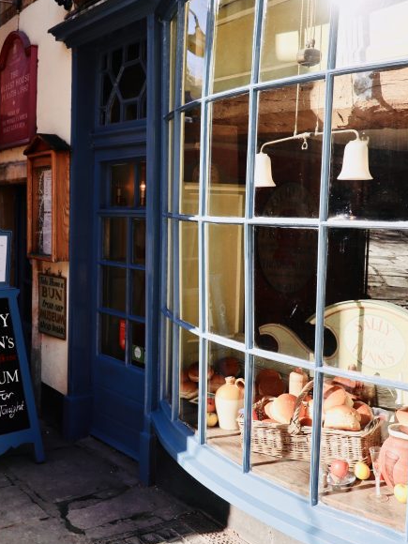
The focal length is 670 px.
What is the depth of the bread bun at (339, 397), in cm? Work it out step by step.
Opposite edges: (322, 401), (353, 401)
Actual size ~ 15.8 cm
Size in pixels = 353 - 322 = 31 px
Depth = focal length * actual size / size in pixels = 670 * 15.8 / 31 = 341.5 cm
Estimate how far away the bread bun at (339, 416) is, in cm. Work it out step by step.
Opposite edges: (323, 418), (360, 418)
Actual size ~ 18.7 cm
Size in pixels = 360 - 323 = 37 px
Depth = focal length * actual size / size in pixels = 670 * 18.7 / 37 = 338.6 cm
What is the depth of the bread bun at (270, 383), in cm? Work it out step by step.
Opposite edges: (254, 384), (286, 384)
Actual size ~ 18.6 cm
Size in pixels = 286 - 254 = 32 px
Depth = focal length * actual size / size in pixels = 670 * 18.6 / 32 = 389.4 cm
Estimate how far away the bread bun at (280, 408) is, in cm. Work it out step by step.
Opposite edges: (264, 407), (296, 407)
Actual size ~ 17.5 cm
Size in pixels = 296 - 264 = 32 px
Depth = focal length * actual size / size in pixels = 670 * 17.5 / 32 = 366.4 cm
